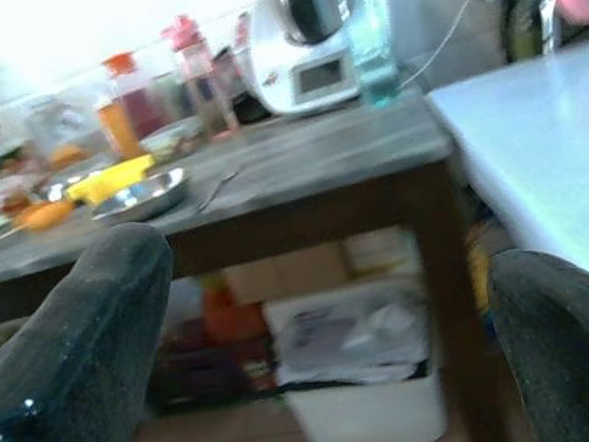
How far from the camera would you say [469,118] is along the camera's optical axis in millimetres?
588

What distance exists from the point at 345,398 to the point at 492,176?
2.359 feet

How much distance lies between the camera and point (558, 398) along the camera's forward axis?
0.08m

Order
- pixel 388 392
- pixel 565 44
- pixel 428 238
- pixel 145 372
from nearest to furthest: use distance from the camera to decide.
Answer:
pixel 145 372
pixel 428 238
pixel 565 44
pixel 388 392

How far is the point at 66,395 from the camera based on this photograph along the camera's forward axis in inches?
2.30

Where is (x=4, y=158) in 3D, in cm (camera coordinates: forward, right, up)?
(129.2, -76.4, 16.5)

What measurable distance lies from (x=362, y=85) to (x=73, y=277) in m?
0.82

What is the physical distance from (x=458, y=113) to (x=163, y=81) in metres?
0.85

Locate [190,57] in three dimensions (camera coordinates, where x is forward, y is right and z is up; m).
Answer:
(1.095, -0.233, 0.363)

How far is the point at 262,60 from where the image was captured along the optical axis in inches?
40.20

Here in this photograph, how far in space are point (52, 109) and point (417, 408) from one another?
46.52 inches

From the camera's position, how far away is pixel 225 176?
2.453ft

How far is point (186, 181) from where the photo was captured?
28.01 inches

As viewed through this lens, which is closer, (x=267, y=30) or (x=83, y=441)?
(x=83, y=441)

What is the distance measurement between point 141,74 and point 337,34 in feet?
1.67

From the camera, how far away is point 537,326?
0.270ft

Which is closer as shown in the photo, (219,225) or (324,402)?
(219,225)

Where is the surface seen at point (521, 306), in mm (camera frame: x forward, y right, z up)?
(87, 40, -15)

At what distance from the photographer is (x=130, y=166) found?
833 millimetres

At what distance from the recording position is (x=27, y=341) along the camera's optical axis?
0.207 ft

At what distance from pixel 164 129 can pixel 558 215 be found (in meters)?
0.93

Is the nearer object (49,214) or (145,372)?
(145,372)

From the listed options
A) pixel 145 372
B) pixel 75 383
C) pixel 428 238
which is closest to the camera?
pixel 75 383
